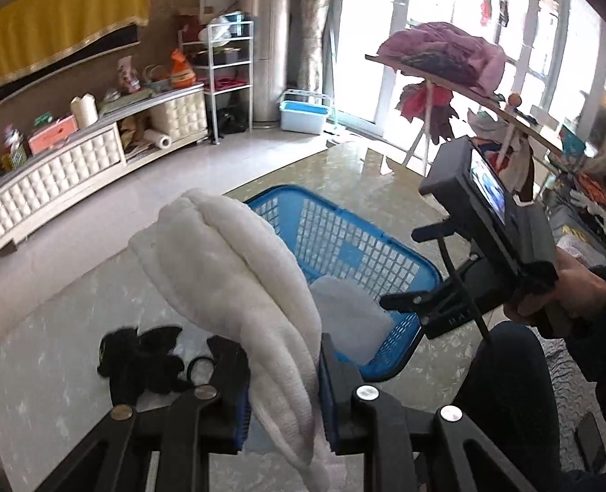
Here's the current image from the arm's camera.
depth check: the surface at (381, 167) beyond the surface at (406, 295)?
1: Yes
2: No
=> 1: Yes
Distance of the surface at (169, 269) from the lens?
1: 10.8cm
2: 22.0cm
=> 1: 10.8cm
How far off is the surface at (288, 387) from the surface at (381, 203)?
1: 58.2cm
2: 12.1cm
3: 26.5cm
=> 1: 58.2cm
